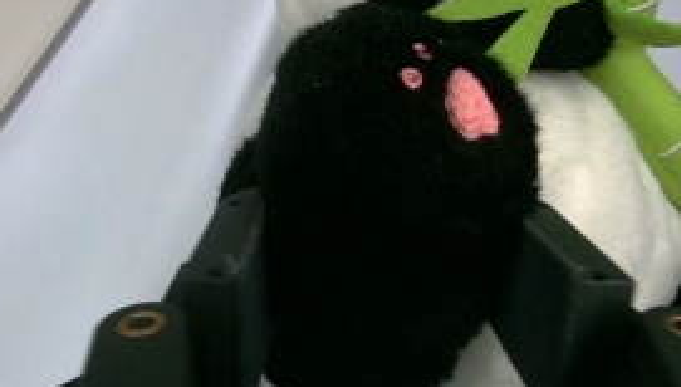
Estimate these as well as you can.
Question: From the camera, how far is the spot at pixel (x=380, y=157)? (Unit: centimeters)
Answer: ~8.0cm.

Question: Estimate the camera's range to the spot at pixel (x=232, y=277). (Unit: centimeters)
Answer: ~7.2cm.

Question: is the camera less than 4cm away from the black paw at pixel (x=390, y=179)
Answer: No.

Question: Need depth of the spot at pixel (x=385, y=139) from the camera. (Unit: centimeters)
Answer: ~8.0cm.

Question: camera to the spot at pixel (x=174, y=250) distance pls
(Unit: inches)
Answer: ~9.0in.

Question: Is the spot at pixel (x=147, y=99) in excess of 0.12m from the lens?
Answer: Yes.

